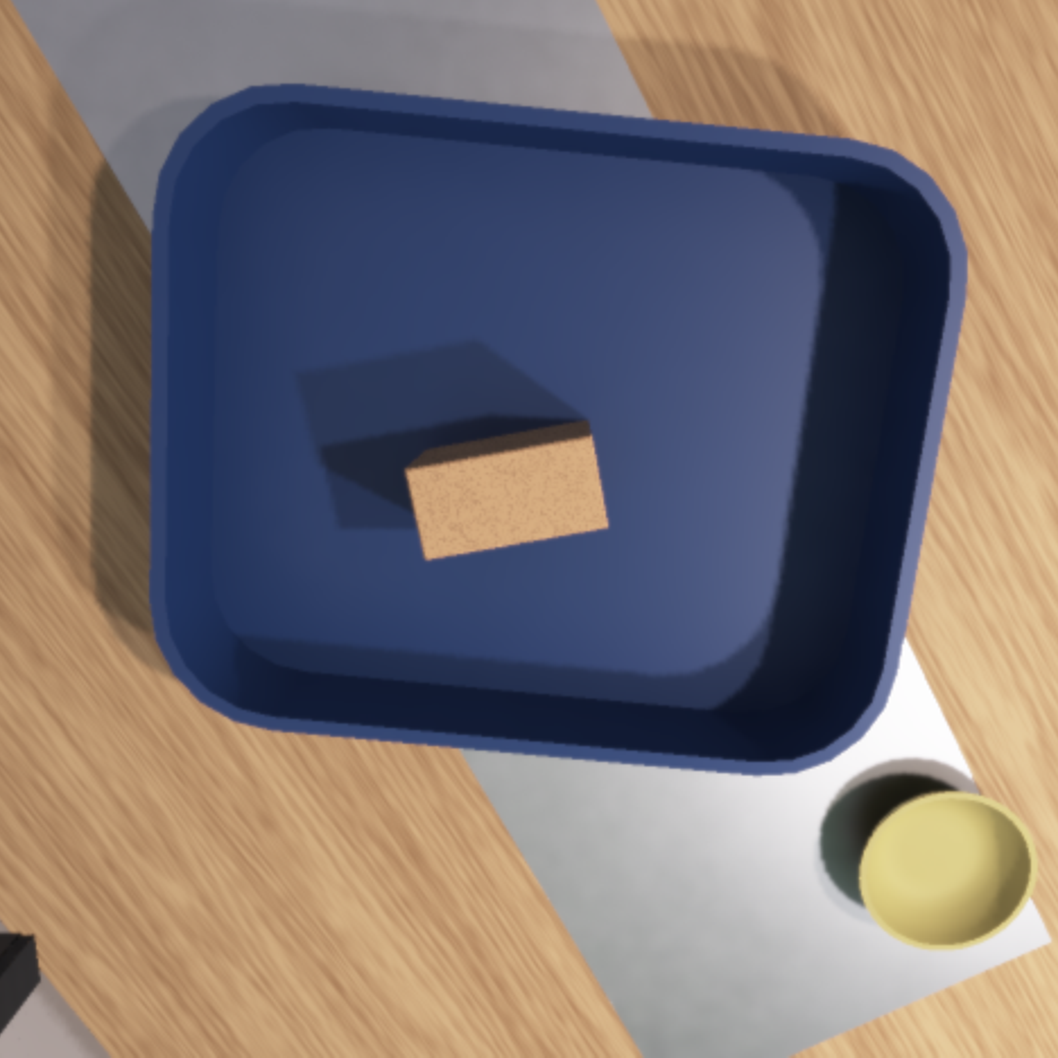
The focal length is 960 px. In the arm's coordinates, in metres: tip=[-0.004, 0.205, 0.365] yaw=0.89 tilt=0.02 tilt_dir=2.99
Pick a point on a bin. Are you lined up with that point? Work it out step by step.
Bin: pixel (525, 310)
Where the gripper would land: (562, 486)
Error right in the picture ≈ -0.017 m
Error up in the picture ≈ 0.065 m
Picture right, in the arm's axes = (cos(yaw), sin(yaw)) = (cos(0.89), sin(0.89)) = (0.629, 0.777)
Picture up, in the arm's axes = (-sin(yaw), cos(yaw)) = (-0.777, 0.629)
Move = error right · picture right + error up · picture up = -0.017 · (0.629, 0.777) + 0.065 · (-0.777, 0.629) = (-0.061, 0.028) m
New position = tip + move = (-0.004, 0.205) + (-0.061, 0.028) = (-0.065, 0.233) m
Length of the move = √((-0.061)² + 0.028²) = 0.067 m
Lined up (within 0.02 m)? 0.067 ≥ 0.02, so no
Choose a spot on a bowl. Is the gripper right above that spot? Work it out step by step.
Bowl: pixel (948, 871)
Where the gripper would land: (562, 486)
Error right in the picture ≈ 0.186 m
Error up in the picture ≈ -0.194 m
Picture right, in the arm's axes = (cos(yaw), sin(yaw)) = (cos(0.89), sin(0.89)) = (0.629, 0.777)
Picture up, in the arm's axes = (-sin(yaw), cos(yaw)) = (-0.777, 0.629)
Move = error right · picture right + error up · picture up = 0.186 · (0.629, 0.777) + (-0.194) · (-0.777, 0.629) = (0.268, 0.022) m
New position = tip + move = (-0.004, 0.205) + (0.268, 0.022) = (0.264, 0.227) m
Length of the move = √(0.268² + 0.022²) = 0.269 m
Lined up (within 0.02 m)? 0.269 ≥ 0.02, so no
